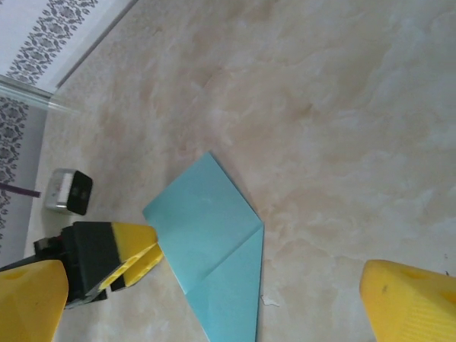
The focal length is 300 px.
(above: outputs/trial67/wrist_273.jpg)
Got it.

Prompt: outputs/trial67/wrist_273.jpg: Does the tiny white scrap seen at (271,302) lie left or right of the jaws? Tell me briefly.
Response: Right, judging by the image.

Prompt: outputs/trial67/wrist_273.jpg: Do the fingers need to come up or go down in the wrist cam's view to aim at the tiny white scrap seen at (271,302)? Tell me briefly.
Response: Down from the camera's view.

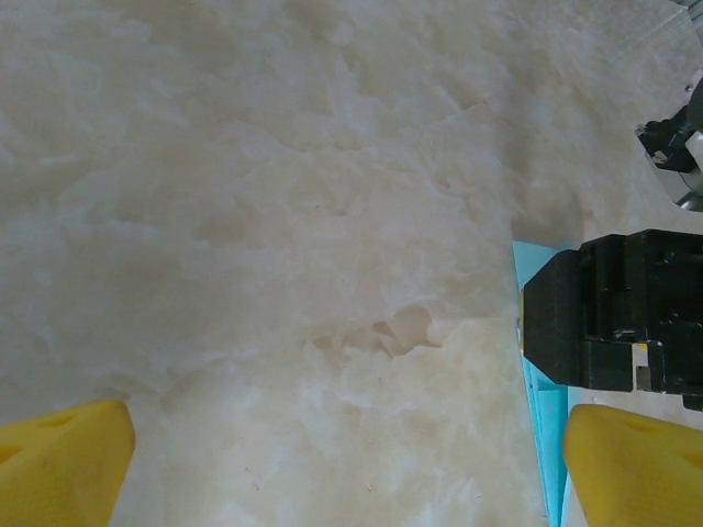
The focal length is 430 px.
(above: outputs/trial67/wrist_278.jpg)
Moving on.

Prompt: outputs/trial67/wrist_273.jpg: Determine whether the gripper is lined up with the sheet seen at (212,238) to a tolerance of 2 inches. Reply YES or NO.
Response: NO

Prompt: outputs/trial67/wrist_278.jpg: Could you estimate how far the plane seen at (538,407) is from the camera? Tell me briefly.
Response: 10.5 inches from the camera.

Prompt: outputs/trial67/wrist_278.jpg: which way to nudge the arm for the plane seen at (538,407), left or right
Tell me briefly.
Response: Right, no doubt.

